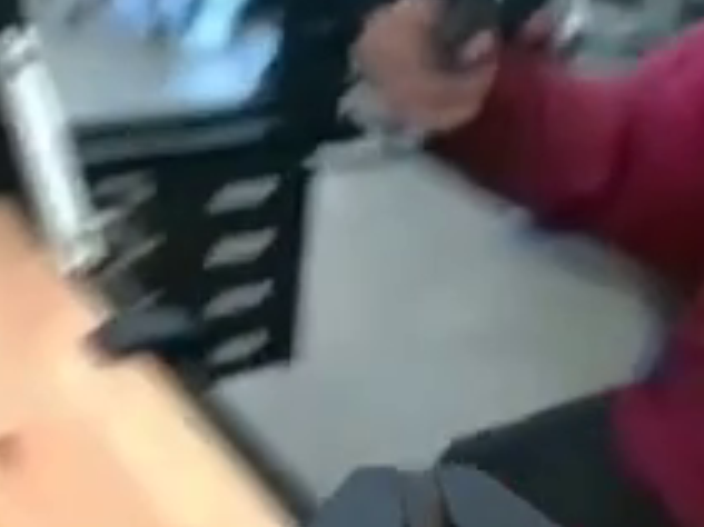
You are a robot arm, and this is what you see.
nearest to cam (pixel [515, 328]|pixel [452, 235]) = pixel [515, 328]
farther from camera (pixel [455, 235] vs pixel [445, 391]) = pixel [455, 235]
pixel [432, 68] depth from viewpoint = 0.68 meters
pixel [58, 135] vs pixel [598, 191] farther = pixel [598, 191]
